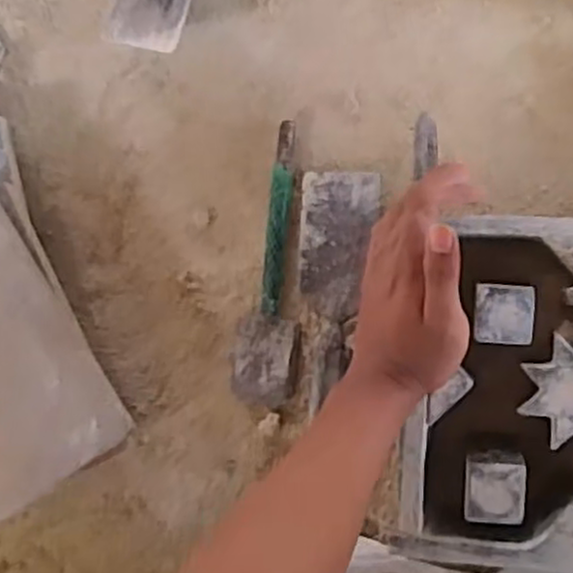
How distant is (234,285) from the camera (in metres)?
0.682

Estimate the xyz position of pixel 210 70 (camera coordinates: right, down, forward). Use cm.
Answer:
(-6.7, -20.0, 69.1)

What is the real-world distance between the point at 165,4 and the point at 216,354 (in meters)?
0.311

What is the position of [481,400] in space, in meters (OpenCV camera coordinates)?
(0.153, 0.088, 0.563)

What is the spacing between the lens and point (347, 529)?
1.305 ft

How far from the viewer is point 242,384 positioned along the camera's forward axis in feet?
2.193

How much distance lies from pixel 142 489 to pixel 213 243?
22.4 cm

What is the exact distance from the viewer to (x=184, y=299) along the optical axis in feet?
2.281

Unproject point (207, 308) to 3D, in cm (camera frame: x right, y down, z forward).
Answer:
(-6.7, 1.9, 68.9)

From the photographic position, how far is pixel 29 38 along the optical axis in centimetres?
75.4

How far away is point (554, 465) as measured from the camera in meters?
0.549

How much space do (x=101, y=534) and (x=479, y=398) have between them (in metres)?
0.359

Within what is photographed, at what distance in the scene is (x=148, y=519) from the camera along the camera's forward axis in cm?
68.8

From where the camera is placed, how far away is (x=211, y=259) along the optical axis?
68.6cm

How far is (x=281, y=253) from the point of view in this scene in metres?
0.656
